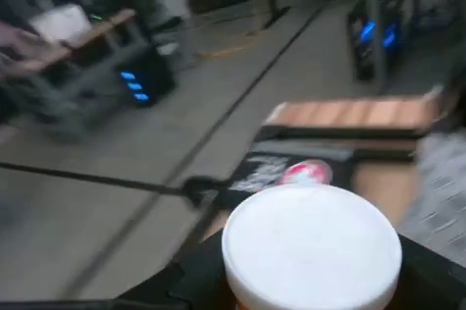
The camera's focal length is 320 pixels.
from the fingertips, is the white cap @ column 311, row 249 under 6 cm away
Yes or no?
Yes

